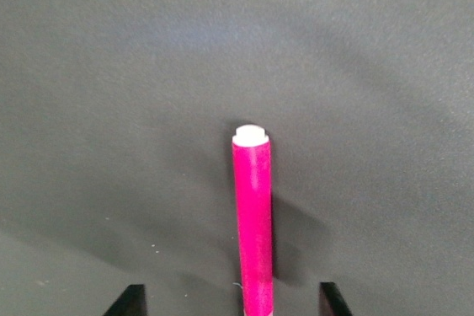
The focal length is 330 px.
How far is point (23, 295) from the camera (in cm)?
20.0
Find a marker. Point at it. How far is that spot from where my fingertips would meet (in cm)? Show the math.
Where the fingertips would meet: at (233, 307), depth ≈ 16.4 cm
Marker: at (250, 140), depth ≈ 13.1 cm
Ahead = object depth − fingertip depth = 13.1 − 16.4 = -3.3 cm
Right of the fingertips ≈ 0.9 cm
Down from the fingertips ≈ -8.0 cm
Total distance = √(ahead² + right² + down²) = √((-3.3)² + 0.9² + (-8.0)²) = 8.7 cm
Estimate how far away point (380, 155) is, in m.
0.14
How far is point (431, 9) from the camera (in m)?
0.11
